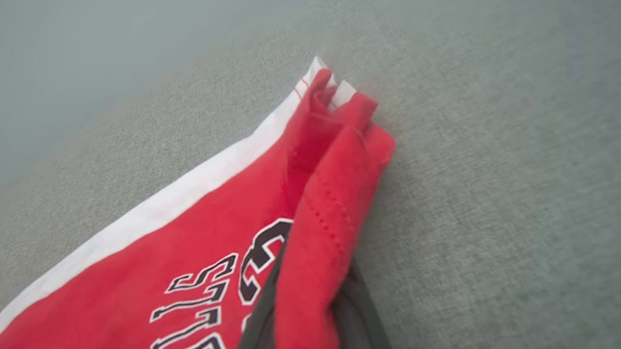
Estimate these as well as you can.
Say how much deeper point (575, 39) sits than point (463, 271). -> About 3.0 cm.
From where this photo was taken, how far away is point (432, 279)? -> About 9.5 cm.
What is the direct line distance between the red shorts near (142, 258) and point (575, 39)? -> About 19.7 cm.
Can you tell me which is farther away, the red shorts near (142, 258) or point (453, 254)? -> The red shorts near (142, 258).
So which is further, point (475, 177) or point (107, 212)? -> Point (107, 212).
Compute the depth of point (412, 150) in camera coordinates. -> About 12.5 cm.
